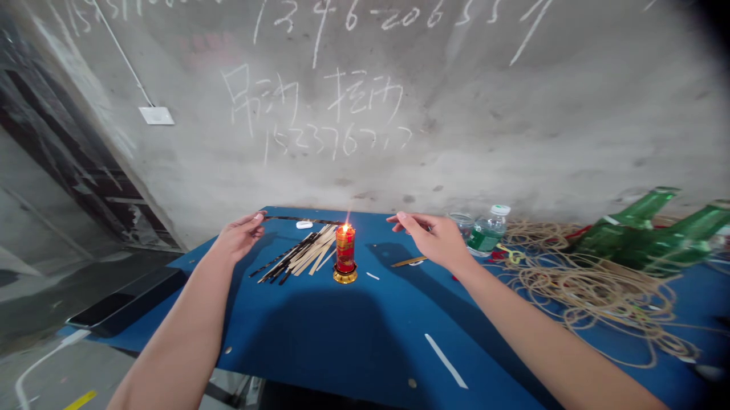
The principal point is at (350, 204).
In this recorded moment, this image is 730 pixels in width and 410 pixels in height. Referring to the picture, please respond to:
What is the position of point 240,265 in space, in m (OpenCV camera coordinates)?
(-0.271, 0.199, 0.442)

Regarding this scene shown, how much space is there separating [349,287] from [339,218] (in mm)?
368

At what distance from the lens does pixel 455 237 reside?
258 mm

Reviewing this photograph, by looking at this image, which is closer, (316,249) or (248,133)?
(316,249)

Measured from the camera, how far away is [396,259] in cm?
46.3

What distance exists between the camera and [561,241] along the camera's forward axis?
0.47 meters

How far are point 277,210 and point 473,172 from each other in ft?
2.58

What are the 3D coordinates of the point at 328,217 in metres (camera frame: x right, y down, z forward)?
(-0.087, 0.068, 0.711)

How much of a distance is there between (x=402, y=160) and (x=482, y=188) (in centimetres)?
32.7

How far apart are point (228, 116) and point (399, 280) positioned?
87.1 centimetres

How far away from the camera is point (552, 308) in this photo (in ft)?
1.13

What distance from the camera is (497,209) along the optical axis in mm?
414

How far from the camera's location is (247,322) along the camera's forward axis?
29.5cm

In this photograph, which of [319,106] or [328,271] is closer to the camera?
[328,271]

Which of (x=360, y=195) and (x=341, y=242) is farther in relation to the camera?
(x=360, y=195)

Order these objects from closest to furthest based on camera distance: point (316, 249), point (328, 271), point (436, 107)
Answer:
point (328, 271) < point (316, 249) < point (436, 107)

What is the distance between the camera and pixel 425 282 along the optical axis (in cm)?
39.9

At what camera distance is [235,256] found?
35.1cm

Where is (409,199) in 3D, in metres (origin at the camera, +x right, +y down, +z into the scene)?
(0.243, -0.026, 0.728)

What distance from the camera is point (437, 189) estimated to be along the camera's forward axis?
68.5cm

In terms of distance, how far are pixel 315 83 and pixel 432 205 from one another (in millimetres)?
684

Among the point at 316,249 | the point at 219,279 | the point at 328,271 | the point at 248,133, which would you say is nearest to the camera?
the point at 219,279

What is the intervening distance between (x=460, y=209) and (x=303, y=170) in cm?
66.2
